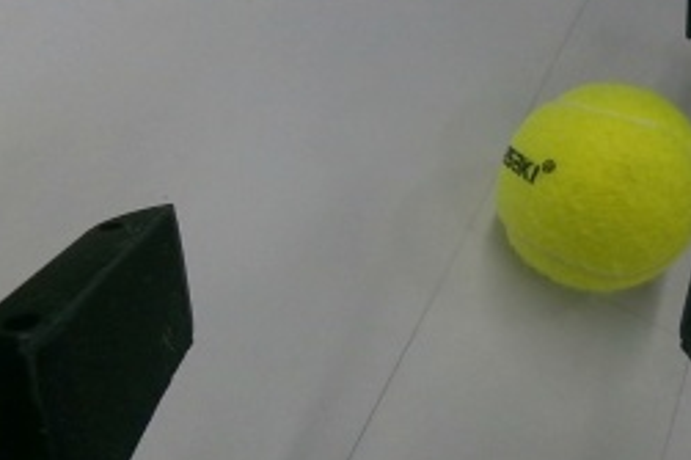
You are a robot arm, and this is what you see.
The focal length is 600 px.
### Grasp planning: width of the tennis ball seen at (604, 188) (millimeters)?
64 millimeters

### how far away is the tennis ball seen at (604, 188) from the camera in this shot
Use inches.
6.6 inches

